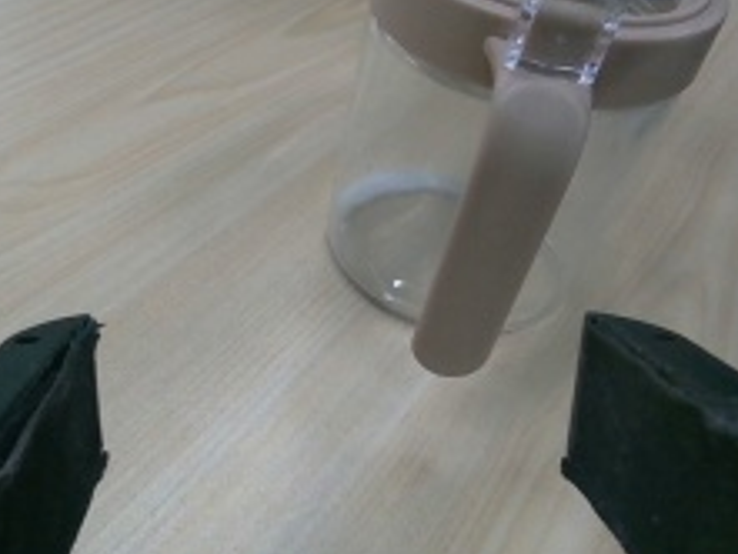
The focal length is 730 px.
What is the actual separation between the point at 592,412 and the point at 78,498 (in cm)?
6.6

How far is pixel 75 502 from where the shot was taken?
84 mm

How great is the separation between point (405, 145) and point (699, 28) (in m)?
0.066

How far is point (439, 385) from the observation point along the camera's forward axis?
200 mm

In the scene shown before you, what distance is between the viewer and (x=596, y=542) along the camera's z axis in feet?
0.574

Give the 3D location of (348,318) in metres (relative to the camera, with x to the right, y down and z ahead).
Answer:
(-0.006, 0.012, 0.211)

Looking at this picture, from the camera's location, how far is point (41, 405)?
0.074 metres

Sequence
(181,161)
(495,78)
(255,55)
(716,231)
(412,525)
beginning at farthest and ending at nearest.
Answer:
(255,55) → (716,231) → (181,161) → (412,525) → (495,78)

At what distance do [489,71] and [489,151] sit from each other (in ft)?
0.090

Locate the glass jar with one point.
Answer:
(442,171)

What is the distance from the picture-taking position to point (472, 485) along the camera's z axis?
179 millimetres

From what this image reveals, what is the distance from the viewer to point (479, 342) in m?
0.165

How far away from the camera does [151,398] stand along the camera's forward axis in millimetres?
178

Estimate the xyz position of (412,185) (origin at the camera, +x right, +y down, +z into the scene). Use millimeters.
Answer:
(10, -23, 187)

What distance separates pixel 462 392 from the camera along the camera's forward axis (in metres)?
0.199

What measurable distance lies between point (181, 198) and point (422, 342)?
10.8 centimetres

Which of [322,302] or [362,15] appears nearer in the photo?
[322,302]

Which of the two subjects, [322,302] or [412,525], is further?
[322,302]

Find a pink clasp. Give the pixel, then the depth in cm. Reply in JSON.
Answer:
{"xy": [499, 221], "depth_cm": 14.6}
